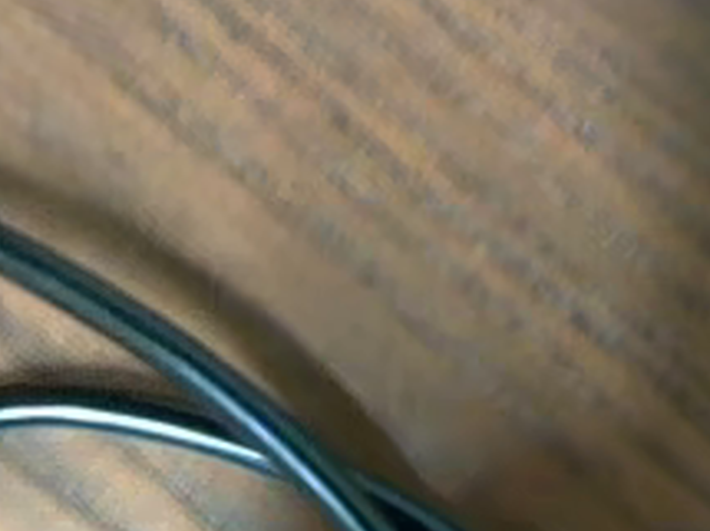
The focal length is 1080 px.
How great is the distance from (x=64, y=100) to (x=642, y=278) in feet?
0.201

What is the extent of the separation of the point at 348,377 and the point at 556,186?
0.029 metres

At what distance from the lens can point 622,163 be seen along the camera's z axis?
4.30 inches

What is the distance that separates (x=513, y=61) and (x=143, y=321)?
4.5cm

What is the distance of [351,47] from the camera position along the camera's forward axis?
0.377 feet

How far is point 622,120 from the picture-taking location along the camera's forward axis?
11.0cm

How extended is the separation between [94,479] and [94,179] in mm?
30

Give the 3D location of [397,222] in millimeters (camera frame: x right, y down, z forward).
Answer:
(5, -4, 110)

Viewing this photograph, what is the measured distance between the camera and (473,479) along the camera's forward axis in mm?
104

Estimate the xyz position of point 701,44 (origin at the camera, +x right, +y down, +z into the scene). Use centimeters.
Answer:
(3.6, -2.3, 11.1)

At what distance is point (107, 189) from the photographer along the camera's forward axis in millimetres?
114

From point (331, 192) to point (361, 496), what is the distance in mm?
33

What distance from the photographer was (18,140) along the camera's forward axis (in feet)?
0.382

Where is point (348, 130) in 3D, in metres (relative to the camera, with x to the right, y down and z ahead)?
(0.000, -0.014, 0.113)

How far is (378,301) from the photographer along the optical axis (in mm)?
109

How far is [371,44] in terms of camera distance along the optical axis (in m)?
0.115

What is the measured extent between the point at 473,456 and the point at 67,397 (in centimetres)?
3.9

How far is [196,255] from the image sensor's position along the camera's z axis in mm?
112
